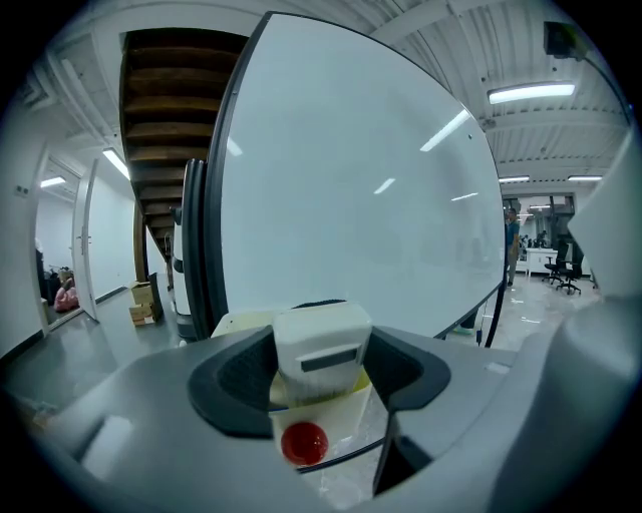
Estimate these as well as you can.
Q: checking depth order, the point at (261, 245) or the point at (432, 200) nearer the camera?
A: the point at (261, 245)
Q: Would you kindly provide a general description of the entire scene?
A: The photograph is a wide-angle view of a bright indoor workspace with white walls and ceiling lights, dominated by a large, glossy white board with a dark frame. A gripper in the foreground is at a white block-like item, with a round red object below it. Wooden stairs and an open doorway are on the left, while a person, a desk and office chairs are visible in the background on the right.
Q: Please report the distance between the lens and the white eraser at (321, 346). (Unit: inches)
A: about 2.8 in
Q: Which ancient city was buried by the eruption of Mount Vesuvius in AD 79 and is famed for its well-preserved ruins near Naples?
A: Pompeii
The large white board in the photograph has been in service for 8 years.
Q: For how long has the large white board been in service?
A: 8 years
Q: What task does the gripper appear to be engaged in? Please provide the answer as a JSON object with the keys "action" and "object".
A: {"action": "holding or handling an item in front of a large white board", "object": "a white block-like item"}
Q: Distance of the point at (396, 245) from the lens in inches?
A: about 9.0 in
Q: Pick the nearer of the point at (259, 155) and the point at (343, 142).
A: the point at (259, 155)
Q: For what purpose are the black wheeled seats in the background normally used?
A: Sitting at a desk
